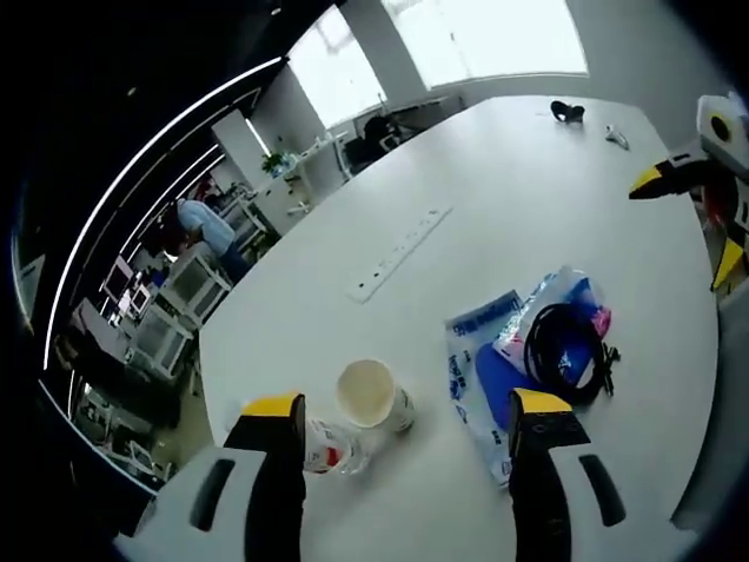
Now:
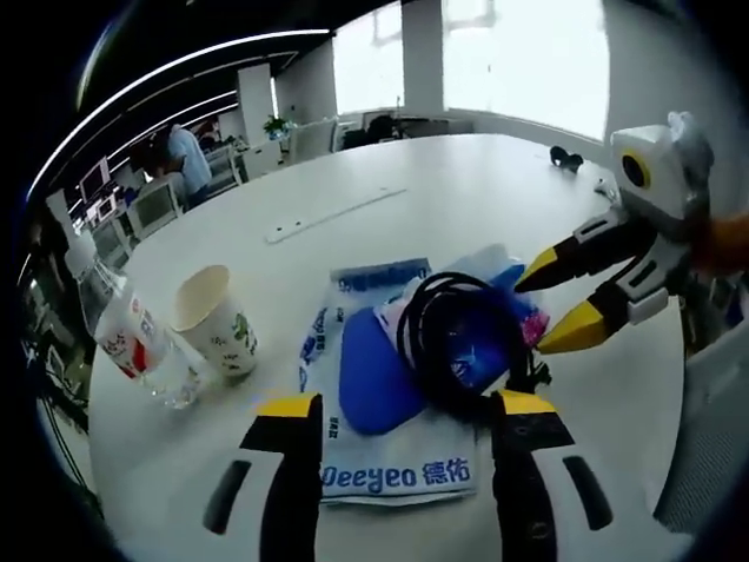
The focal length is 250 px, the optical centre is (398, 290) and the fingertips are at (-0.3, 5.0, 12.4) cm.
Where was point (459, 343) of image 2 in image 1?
[560, 354]
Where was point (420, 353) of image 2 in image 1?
[541, 369]
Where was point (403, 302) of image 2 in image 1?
[514, 334]
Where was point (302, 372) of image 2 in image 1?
[459, 409]
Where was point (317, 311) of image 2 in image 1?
[447, 358]
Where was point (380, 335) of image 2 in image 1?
[505, 364]
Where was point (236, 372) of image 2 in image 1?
[403, 427]
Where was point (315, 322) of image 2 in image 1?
[449, 367]
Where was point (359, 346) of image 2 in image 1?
[493, 377]
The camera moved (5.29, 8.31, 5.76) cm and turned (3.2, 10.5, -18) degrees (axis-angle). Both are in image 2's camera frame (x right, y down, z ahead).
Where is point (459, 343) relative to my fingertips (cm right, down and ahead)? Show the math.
Same point in image 1: (560, 354)
Lens distortion: too large to triangulate
Depth by eye ≈ 18.1 cm
Right of the camera ≈ 4.6 cm
Down from the camera ≈ 4.0 cm
Offset = (right, down, depth) − fingertips = (4.6, 4.0, 18.1) − (-0.3, 5.0, 12.4) = (4.9, -1.0, 5.7) cm
Is that point where the fingertips would close? no
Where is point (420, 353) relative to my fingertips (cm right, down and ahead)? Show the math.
Same point in image 1: (541, 369)
Lens distortion: too large to triangulate
Depth by eye ≈ 14.4 cm
Right of the camera ≈ 1.3 cm
Down from the camera ≈ 3.8 cm
Offset = (right, down, depth) − fingertips = (1.3, 3.8, 14.4) − (-0.3, 5.0, 12.4) = (1.6, -1.2, 2.0) cm
Is that point where the fingertips would close? no
